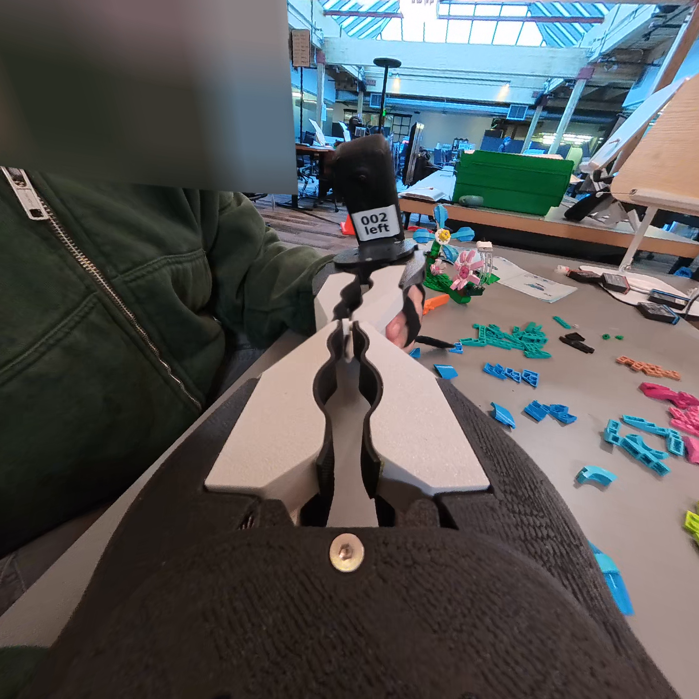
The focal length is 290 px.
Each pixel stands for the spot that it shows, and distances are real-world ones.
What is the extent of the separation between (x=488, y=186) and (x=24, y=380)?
97.8cm

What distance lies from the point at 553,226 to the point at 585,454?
0.72m

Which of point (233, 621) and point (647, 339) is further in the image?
point (647, 339)

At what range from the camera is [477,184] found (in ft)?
2.67

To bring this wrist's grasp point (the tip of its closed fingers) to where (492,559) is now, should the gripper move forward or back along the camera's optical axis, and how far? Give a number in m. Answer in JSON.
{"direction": "back", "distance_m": 0.104}

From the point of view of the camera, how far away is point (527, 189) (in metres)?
0.79

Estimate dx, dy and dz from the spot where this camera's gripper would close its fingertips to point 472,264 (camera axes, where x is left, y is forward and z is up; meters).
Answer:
(-0.173, 0.258, 0.105)

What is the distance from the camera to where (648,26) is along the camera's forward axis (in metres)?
4.57

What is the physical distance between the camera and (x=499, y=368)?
322mm

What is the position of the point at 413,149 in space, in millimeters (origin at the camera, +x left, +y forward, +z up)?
(-371, 1694, 1153)

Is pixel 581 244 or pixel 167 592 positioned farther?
pixel 581 244

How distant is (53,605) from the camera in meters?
0.14

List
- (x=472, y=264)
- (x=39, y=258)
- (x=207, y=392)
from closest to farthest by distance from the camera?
1. (x=39, y=258)
2. (x=207, y=392)
3. (x=472, y=264)

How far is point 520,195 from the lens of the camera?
80.4 cm

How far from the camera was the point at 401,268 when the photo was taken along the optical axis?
0.22 metres

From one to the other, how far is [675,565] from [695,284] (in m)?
0.82

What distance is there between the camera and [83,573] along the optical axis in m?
0.15

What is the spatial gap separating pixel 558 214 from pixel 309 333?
909 mm

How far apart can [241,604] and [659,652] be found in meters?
0.23

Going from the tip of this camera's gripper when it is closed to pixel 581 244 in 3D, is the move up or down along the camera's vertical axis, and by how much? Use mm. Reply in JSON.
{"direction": "up", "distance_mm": 262}

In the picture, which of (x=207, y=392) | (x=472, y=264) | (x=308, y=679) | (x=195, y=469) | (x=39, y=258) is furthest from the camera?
(x=472, y=264)

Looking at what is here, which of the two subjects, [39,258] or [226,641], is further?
[39,258]

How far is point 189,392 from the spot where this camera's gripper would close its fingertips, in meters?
0.24

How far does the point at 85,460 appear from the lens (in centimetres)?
22.8

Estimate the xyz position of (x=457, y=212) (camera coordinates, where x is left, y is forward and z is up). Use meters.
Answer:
(-0.293, 0.792, 0.370)

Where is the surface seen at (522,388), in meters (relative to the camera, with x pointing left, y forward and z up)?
(-0.182, 0.307, -0.041)

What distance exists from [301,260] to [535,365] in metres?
0.30
